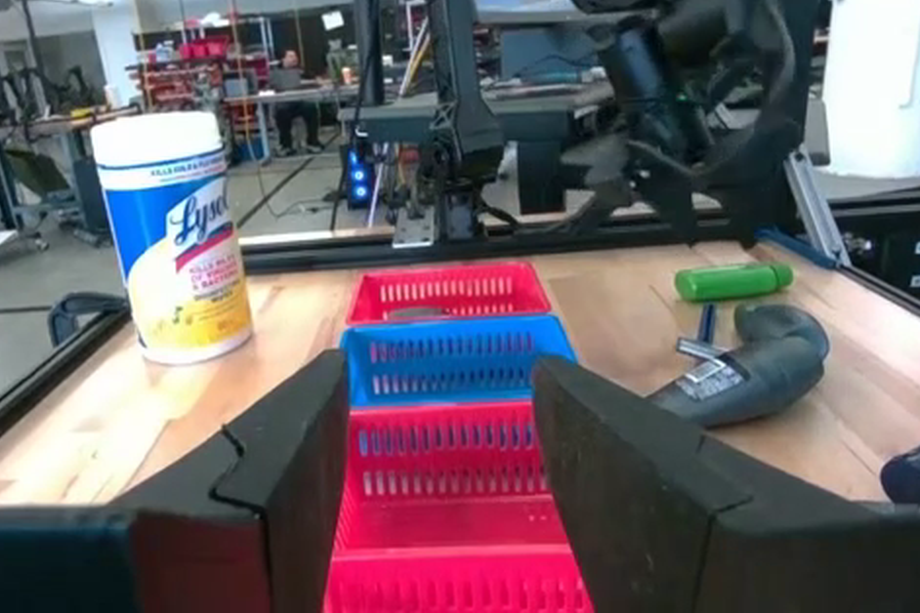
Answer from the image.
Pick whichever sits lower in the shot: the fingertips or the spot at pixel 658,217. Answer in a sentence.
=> The fingertips are lower in the shot.
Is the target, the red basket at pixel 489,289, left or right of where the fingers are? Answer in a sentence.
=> The side of the gripper that the red basket at pixel 489,289 is on is the right.
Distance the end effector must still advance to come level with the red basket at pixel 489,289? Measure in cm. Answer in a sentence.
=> Along the gripper's pointing direction, the red basket at pixel 489,289 lies ahead of the fingertips by 32 cm.
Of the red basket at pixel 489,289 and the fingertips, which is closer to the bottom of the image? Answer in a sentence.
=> The fingertips are nearer the bottom of the image than the red basket at pixel 489,289.
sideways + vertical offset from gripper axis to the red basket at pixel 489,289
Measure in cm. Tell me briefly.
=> Move 6 cm to the right and 11 cm down.
